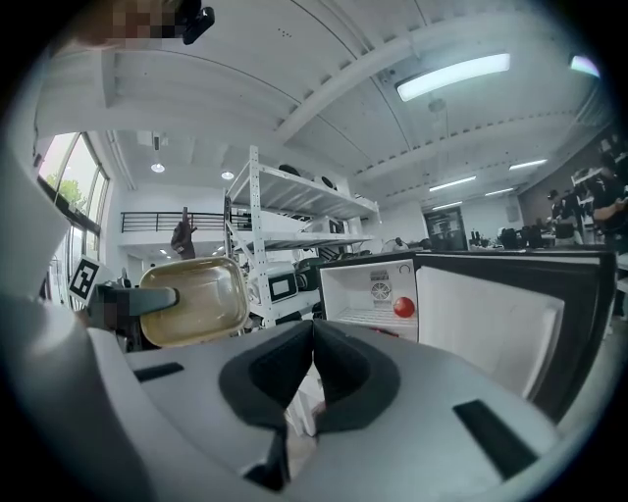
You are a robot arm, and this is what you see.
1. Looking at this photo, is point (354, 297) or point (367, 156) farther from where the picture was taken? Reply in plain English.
Looks like point (367, 156).
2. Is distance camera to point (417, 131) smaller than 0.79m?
no
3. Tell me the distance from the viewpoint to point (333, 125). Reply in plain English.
Somewhere near 1.58m.
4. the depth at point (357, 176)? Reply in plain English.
It's roughly 2.96m from the lens.
